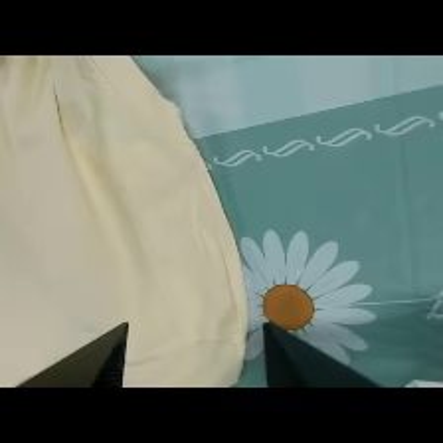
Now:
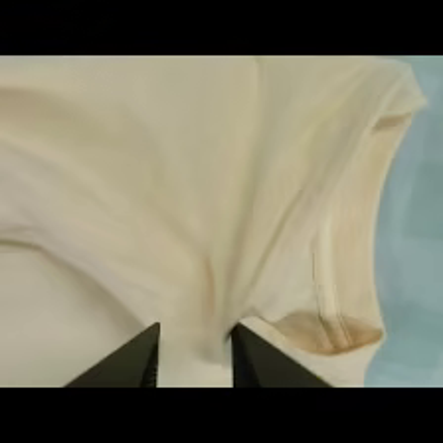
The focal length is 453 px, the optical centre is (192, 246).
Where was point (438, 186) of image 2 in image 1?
out of view
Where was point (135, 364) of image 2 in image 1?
on the gripper
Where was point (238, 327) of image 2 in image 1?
on the gripper
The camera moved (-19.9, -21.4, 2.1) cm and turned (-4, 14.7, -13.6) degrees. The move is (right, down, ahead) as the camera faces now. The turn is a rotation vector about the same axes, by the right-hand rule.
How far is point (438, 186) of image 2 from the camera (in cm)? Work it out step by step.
Same point in image 1: out of view, so can't triangulate
Depth by eye ~ 23.9 cm
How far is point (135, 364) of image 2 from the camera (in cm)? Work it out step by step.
Same point in image 1: it moves with the camera, so can't triangulate
Depth by eye ~ 14.8 cm
